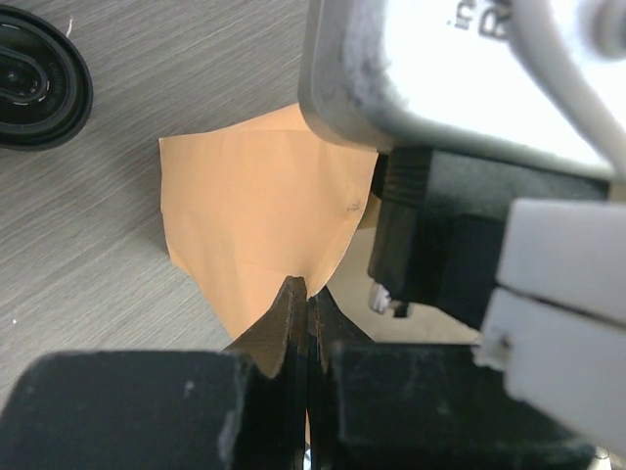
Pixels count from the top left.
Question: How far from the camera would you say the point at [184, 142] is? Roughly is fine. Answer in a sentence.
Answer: The z-distance from the camera to the point at [184, 142] is 27 cm.

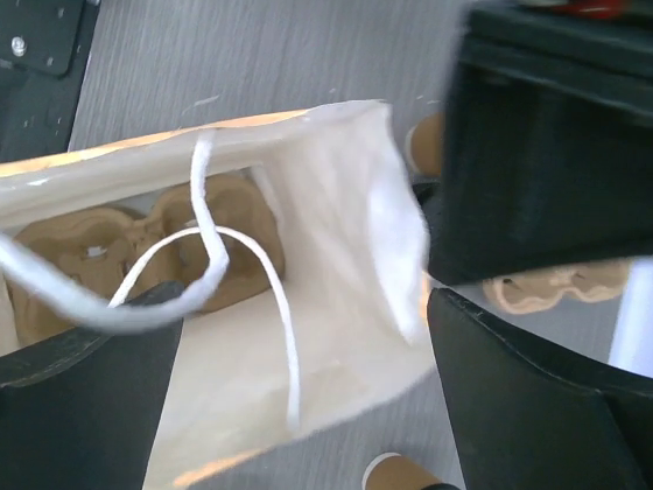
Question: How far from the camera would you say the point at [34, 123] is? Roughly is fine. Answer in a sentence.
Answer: The z-distance from the camera to the point at [34, 123] is 36 cm.

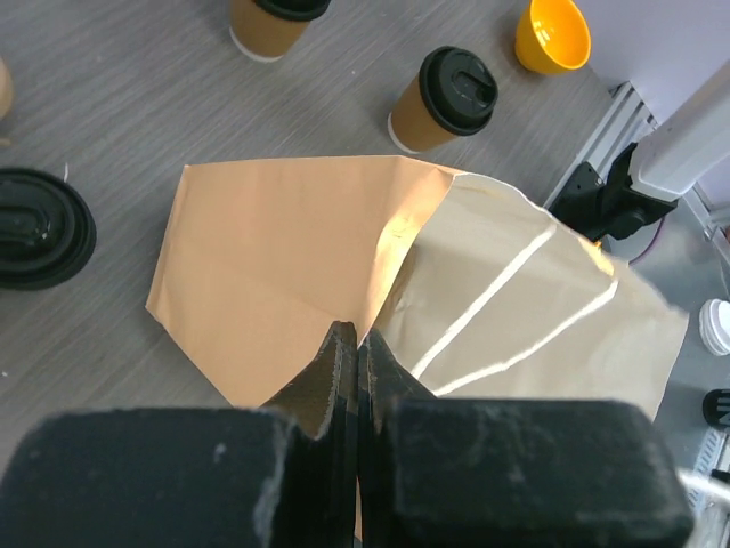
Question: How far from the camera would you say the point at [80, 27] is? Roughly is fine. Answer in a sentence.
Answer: The z-distance from the camera to the point at [80, 27] is 39 cm.

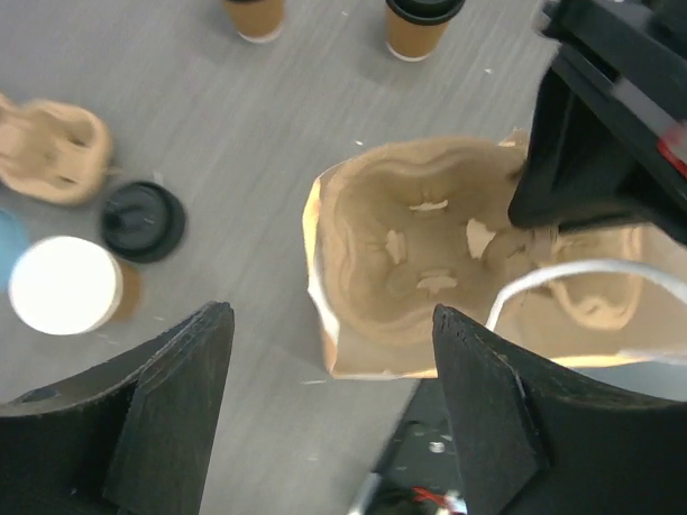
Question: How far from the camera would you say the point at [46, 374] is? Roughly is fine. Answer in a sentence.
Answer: The z-distance from the camera to the point at [46, 374] is 48 cm.

